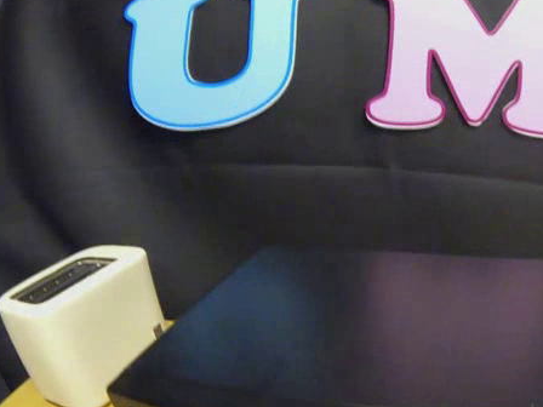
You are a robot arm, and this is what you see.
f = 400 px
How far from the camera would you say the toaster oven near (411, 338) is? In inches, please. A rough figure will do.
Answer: 7 inches from the camera.
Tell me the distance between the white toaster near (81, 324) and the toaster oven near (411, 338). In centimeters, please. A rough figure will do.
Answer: Roughly 36 centimeters in a straight line.
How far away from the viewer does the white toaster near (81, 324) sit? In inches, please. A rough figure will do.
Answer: Somewhere near 15 inches.
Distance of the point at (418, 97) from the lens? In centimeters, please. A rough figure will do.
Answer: It's about 57 centimeters away.
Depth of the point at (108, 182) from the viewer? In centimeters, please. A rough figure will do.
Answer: I'd estimate 71 centimeters.
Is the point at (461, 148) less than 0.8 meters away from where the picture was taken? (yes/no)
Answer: Yes.
